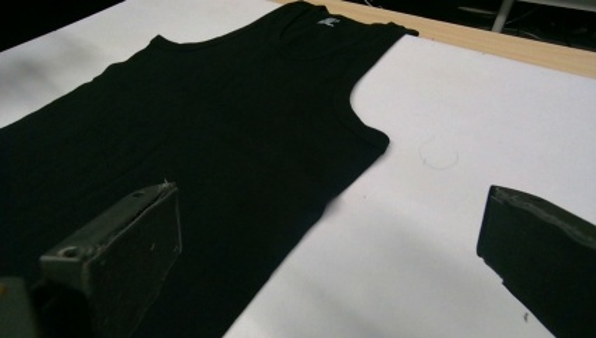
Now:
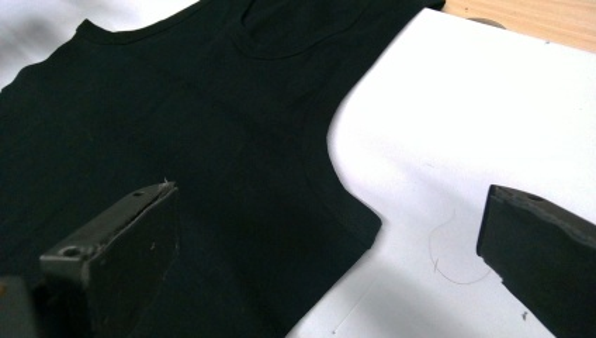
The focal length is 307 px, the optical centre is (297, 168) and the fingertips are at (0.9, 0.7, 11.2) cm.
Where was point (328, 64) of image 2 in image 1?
[344, 62]
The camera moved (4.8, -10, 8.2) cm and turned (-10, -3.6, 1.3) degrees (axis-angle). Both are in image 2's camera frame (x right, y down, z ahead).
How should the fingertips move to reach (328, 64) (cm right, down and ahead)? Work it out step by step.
In image 1: (344, 62)
Lens distortion: small
Without the rotation = (344, 62) rotated by (10, 3.6, -1.3) degrees = (365, -6)
Disparity in y = -6 - 64 = -70 px
Pixels from centre = -6 - 168 = -174 px
Depth = (focal length · move down - pixels from centre · move ahead) / disparity = (307 · (-10) - (-174) · 8.2) / (-70) = (-3070 - (-1426.8)) / (-70) = -1643.2 / (-70) = 23.5 cm
Right of the camera = (x - centre x) · depth / focal length = (328 - 297) · 23.5 / 307 = 2.4 cm
Down from the camera = (y - centre y) · depth / focal length = (64 - 168) · 23.5 / 307 = -8.0 cm
From the fingertips = (right, down, depth) - fingertips = (2.4, -8.0, 23.5) - (0.9, 0.7, 11.2) = (1.5, -8.7, 12.3) cm
If I closed now, would that point be between the fingertips? no
